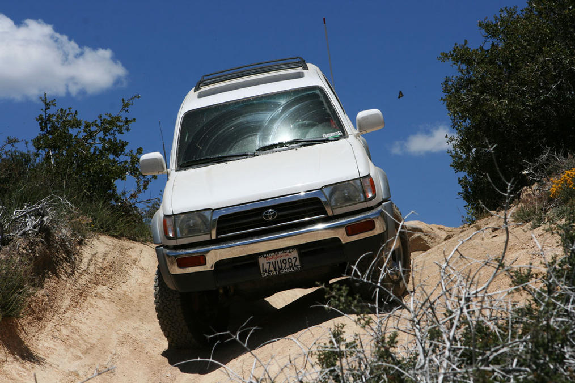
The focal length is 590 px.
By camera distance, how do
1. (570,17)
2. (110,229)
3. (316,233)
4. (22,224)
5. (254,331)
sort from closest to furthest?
(316,233) < (254,331) < (22,224) < (110,229) < (570,17)

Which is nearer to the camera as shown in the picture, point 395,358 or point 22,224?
point 395,358

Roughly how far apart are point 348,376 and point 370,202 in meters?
2.22

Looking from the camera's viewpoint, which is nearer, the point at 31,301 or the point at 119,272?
the point at 31,301

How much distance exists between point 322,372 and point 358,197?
2.27m

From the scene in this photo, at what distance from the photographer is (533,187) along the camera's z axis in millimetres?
9570

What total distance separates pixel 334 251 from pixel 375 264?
46cm

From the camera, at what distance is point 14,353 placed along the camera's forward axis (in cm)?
604

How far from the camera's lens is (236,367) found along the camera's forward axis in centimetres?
488

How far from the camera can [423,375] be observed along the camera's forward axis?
2.71m

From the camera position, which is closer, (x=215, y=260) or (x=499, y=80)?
(x=215, y=260)

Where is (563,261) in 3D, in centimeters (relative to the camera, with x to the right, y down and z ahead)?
(162, 41, 346)

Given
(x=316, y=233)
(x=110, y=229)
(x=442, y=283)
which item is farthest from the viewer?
(x=110, y=229)

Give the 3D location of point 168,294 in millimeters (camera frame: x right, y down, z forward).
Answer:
(-1157, 1003, 5699)

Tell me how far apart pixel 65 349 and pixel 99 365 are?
498mm

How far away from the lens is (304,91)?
6547 mm

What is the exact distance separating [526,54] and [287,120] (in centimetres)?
913

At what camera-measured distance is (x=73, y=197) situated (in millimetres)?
9984

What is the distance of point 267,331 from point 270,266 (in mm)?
1082

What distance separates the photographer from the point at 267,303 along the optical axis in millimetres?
8383

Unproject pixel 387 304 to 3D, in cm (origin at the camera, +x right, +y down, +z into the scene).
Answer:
(91, 103, 536)

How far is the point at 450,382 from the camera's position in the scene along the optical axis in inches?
104

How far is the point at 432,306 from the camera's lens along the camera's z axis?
2.99 m
